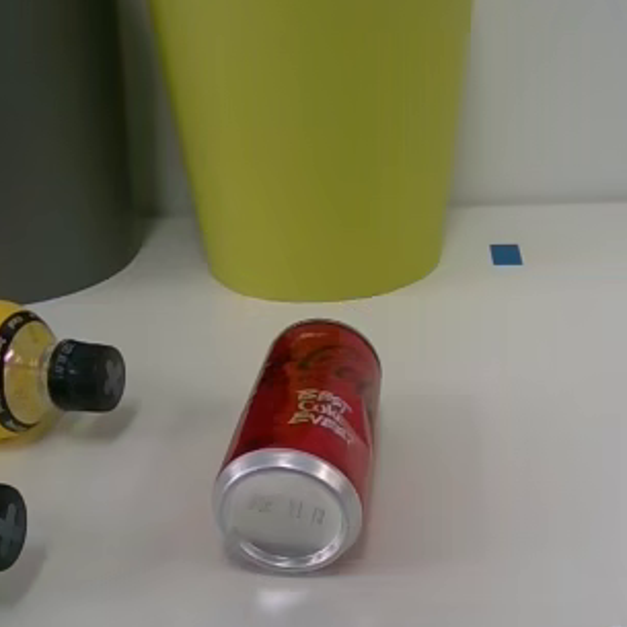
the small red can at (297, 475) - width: 5.0 cm
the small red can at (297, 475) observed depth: 26.3 cm
